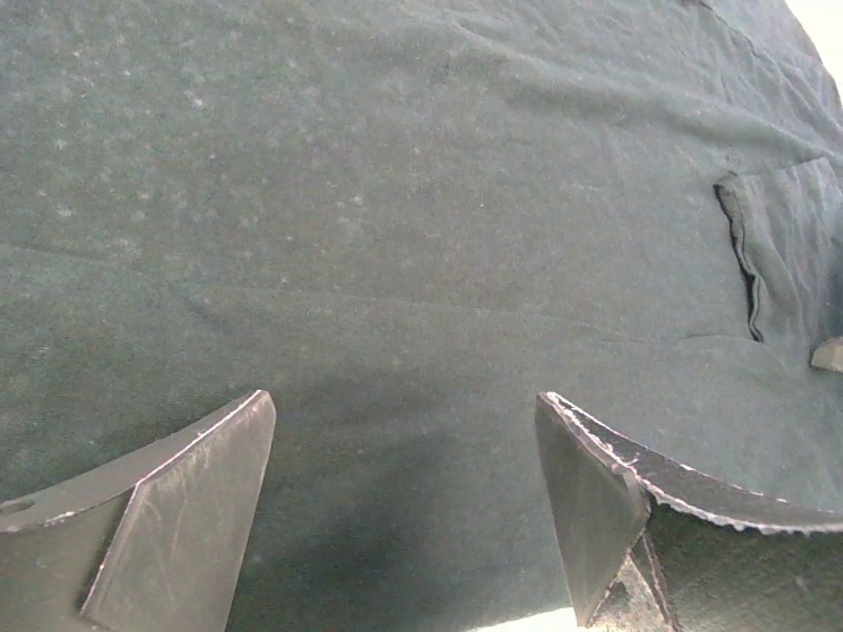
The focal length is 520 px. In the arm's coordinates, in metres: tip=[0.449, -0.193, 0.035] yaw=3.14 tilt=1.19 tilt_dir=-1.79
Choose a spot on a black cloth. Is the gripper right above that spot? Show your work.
Black cloth: at (402, 216)
Going straight down, the gripper lands at: (366, 414)
Gap right in the picture ≈ 0.011 m
Gap up in the picture ≈ 0.076 m
Picture right, in the arm's axes = (cos(yaw), sin(yaw)) = (cos(3.14), sin(3.14)) = (-1.000, 0.002)
Picture up, in the arm's axes = (-sin(yaw), cos(yaw)) = (-0.002, -1.000)
Move = gap right * picture right + gap up * picture up = 0.011 * (-1.000, 0.002) + 0.076 * (-0.002, -1.000) = (-0.011, -0.076) m
Goal = tip + move = (0.449, -0.193) + (-0.011, -0.076) = (0.438, -0.269) m
Length of the move = sqrt((-0.011)^2 + (-0.076)^2) = 0.077 m
Lined up (within 0.02 m)? 0.077 >= 0.02, so no
